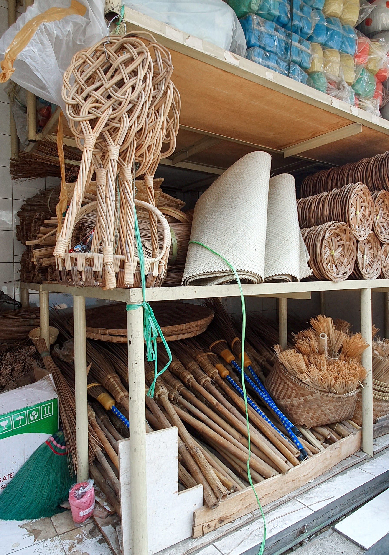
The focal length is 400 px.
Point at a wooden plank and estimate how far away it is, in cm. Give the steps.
Position in the image: (274, 487)
Edges: (192, 530), (360, 440)
Apparent size = sqrt((360 - 192)^2 + (530 - 440)^2) = 191 px
Actual size: about 70.0 cm
Depth = focal length * actual size / apparent size = 400 * 70.0 / 191 = 146.6 cm
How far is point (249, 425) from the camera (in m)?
1.611
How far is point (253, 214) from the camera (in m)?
1.405
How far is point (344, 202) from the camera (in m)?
1.765
